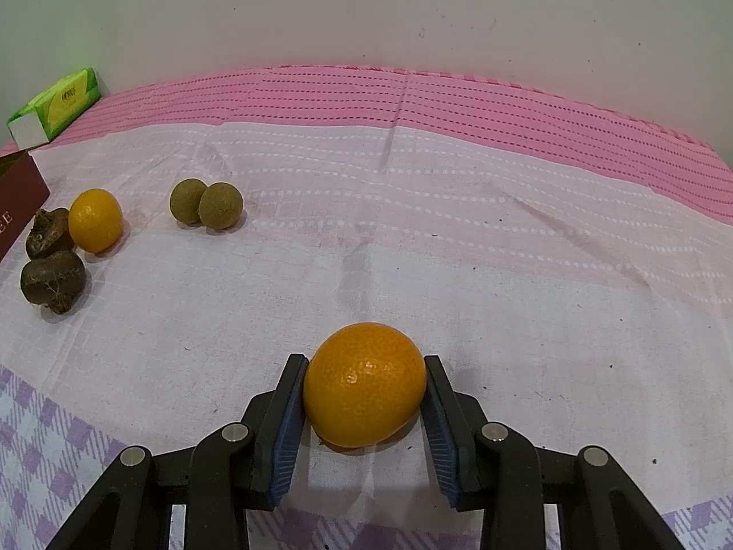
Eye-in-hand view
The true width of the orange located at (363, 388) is 3.9 centimeters.
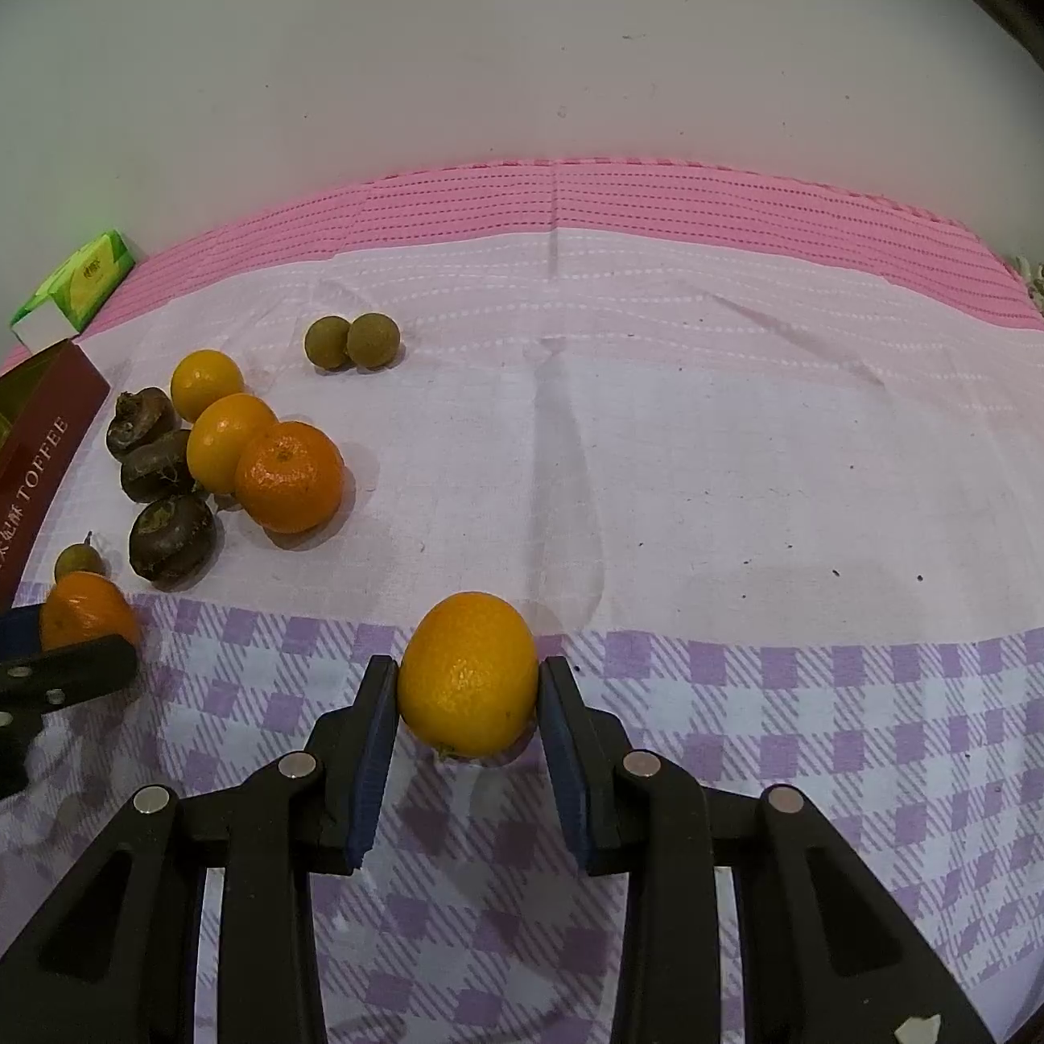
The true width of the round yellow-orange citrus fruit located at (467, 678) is 3.1 centimeters.
